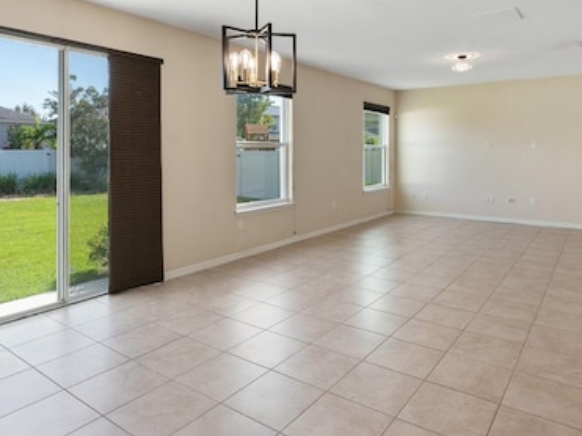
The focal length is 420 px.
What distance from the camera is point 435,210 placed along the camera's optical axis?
27.9 feet

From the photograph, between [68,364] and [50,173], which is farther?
[50,173]

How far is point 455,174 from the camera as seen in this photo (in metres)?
8.11

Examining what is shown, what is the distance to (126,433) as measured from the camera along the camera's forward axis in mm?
2261

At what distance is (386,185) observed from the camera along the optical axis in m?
8.77

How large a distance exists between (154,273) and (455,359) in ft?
9.97

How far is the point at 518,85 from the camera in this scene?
719 centimetres

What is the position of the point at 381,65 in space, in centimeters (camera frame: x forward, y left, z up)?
(615, -141, 235)

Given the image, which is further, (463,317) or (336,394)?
(463,317)

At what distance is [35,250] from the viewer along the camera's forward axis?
12.9ft

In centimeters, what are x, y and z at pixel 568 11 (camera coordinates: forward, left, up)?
(365, -266, 197)

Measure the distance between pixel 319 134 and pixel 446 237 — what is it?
257 centimetres

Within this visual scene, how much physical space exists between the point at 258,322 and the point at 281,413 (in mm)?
1203

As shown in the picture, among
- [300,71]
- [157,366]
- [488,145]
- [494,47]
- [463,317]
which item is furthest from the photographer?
[488,145]

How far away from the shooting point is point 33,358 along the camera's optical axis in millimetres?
3077

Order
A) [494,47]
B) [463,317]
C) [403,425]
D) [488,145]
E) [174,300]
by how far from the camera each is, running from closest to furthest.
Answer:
[403,425], [463,317], [174,300], [494,47], [488,145]

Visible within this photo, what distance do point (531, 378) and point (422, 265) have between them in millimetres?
2444

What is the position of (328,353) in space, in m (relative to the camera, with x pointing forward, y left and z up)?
(2.97, -0.27, -0.90)

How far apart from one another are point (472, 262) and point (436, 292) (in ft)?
4.12

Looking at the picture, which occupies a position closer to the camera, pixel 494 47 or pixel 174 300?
pixel 174 300

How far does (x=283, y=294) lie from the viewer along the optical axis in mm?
4164

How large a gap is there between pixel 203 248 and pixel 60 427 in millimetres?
2795

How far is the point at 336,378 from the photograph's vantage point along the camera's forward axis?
2664 millimetres
